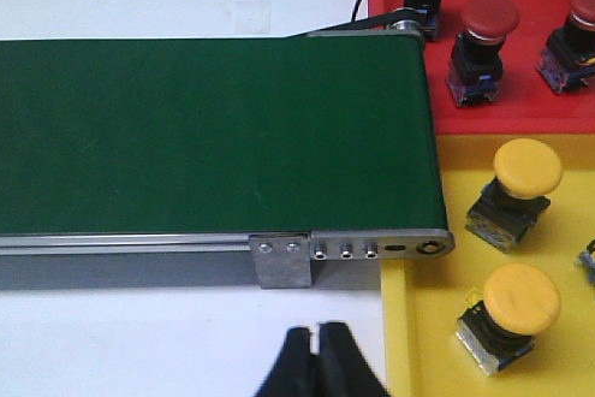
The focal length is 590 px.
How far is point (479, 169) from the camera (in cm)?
42.6
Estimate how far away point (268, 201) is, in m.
0.34
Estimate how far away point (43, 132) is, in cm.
36.1
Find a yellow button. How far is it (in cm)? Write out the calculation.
Position in the image: (521, 296)
Edges: (506, 330), (537, 268)
Span in the image = sqrt((537 - 506)^2 + (330 - 268)^2) = 69 px
Actual span ≈ 3.7 cm
Distance from the camera = focal length * actual span / span in the image = 590 * 3.7 / 69 = 31.6 cm
